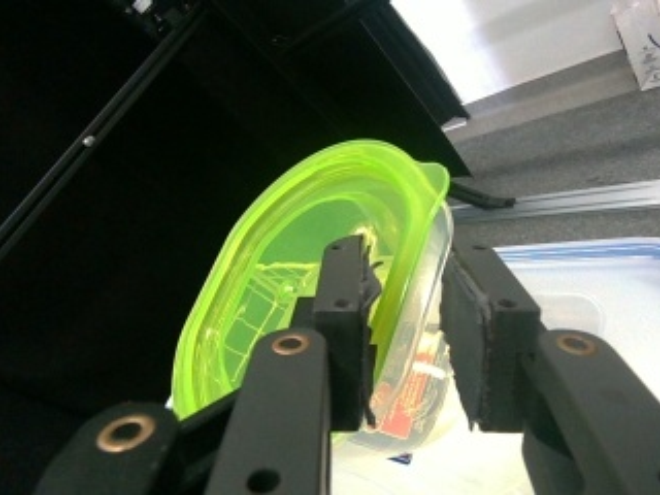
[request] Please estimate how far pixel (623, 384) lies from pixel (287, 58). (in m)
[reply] 1.34 meters.
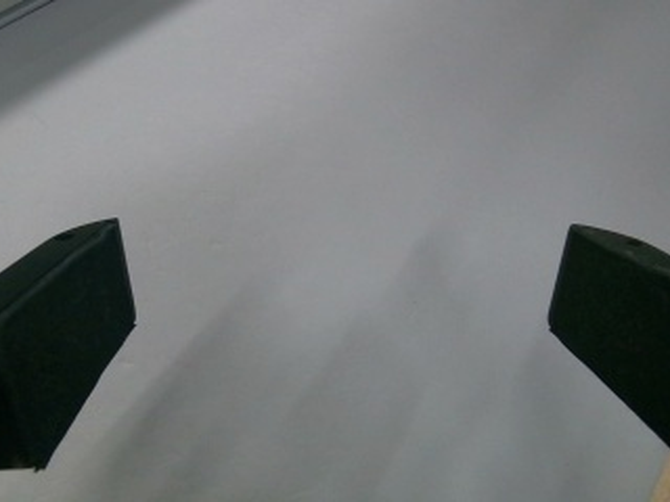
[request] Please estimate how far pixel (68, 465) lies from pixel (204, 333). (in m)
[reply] 0.04 meters.
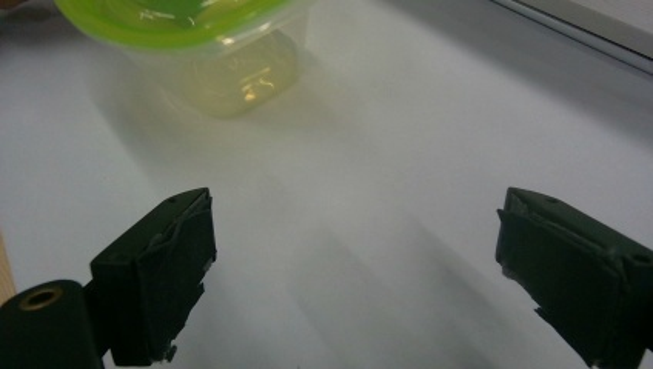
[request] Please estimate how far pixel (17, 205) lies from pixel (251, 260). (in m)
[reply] 0.12 meters.
